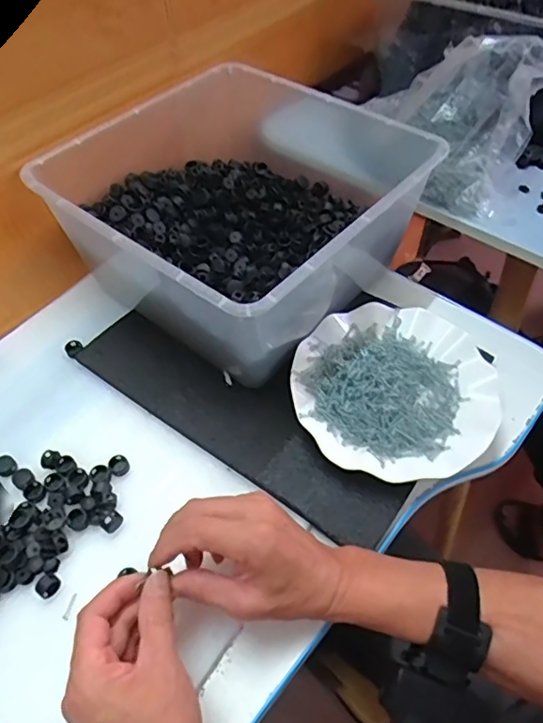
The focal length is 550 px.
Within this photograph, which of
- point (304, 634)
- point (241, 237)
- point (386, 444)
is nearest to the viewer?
point (304, 634)

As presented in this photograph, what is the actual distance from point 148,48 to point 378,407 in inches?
16.94

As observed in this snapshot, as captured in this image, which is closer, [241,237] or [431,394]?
[431,394]

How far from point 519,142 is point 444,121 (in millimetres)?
95

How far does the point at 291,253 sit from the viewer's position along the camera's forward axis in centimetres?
58.7

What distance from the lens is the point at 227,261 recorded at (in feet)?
1.962

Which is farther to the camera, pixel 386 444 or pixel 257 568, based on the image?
pixel 386 444

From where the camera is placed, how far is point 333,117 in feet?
2.023

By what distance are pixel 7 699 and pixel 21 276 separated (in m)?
0.387

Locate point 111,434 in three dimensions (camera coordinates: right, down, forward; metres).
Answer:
(-0.149, 0.068, 0.511)

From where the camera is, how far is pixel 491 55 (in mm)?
549

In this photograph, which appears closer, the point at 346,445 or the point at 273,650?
the point at 273,650

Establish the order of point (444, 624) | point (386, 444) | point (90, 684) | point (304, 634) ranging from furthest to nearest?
point (386, 444) → point (304, 634) → point (444, 624) → point (90, 684)

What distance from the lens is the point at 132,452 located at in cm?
49.9

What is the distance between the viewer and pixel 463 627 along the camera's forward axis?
1.196 feet

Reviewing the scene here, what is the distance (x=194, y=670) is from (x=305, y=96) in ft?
1.875

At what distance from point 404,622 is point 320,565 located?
2.66 inches

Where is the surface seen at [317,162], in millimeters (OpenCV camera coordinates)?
(57, -250, 693)

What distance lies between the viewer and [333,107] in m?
0.602

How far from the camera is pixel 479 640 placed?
0.362 metres

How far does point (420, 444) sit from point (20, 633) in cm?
34.7

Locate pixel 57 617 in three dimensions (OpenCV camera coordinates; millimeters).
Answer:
(-162, 194, 416)

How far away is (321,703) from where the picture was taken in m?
0.934
